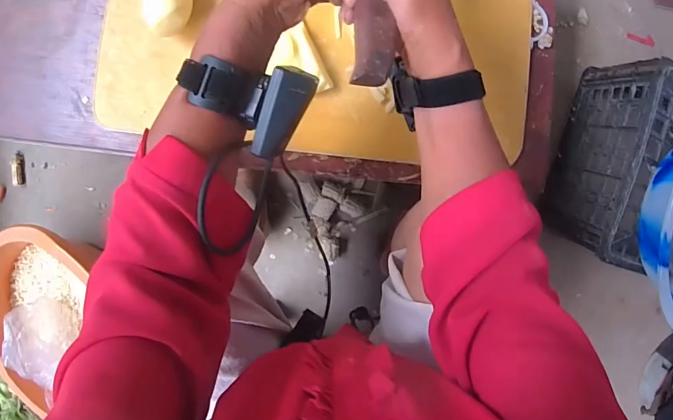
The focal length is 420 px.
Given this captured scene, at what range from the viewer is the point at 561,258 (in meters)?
0.868

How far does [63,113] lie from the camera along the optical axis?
529mm

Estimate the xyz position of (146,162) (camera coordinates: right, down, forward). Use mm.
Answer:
(-134, -29, 273)

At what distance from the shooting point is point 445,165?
0.303 metres

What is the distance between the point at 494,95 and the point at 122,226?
448 mm

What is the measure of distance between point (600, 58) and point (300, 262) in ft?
2.566

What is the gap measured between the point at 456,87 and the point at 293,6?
13.6 centimetres

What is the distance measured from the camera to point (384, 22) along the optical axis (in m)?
0.277

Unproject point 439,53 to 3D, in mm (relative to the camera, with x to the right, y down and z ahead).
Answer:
(72, -109, 274)

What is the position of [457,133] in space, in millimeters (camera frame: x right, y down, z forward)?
(87, -55, 292)

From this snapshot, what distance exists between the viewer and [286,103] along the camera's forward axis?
0.296 m

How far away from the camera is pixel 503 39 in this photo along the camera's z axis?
481 mm

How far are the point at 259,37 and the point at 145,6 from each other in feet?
0.906

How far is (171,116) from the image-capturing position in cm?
28.0

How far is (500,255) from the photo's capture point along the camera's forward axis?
289mm

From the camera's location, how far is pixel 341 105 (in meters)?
0.512
